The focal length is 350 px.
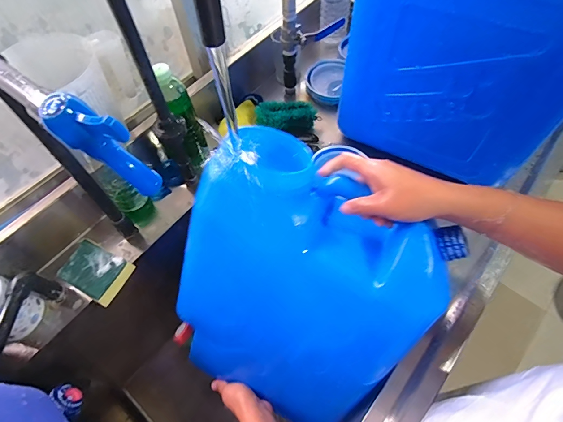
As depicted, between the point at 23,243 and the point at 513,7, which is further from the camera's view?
the point at 23,243

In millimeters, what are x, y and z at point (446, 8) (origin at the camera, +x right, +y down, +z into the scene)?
(193, -238, 409)

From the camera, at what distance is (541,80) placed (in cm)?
43.1

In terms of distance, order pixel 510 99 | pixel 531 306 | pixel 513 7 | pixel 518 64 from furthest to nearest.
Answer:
pixel 531 306, pixel 510 99, pixel 518 64, pixel 513 7

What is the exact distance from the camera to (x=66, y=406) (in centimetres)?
42.8

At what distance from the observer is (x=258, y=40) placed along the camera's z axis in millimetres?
727

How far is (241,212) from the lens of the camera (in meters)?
0.394

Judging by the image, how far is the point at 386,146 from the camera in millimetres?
638

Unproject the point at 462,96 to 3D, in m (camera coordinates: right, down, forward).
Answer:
(0.253, -0.160, 0.489)

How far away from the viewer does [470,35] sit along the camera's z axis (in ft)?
1.376

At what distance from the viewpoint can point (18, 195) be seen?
0.634 meters

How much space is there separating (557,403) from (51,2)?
750 millimetres

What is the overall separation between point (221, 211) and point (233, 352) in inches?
9.73

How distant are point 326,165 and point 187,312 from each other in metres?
0.304

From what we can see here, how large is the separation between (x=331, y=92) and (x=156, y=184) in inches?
23.17

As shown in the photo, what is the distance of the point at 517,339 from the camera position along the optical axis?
1411 mm

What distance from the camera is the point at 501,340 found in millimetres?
1433

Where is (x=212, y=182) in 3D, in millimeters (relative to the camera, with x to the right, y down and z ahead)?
(-82, -35, 410)

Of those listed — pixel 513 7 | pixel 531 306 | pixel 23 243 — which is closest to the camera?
pixel 513 7

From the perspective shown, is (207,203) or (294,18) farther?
(294,18)

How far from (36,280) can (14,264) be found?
0.071m

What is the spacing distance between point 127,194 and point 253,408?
1.288 feet

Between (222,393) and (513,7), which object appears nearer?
(513,7)
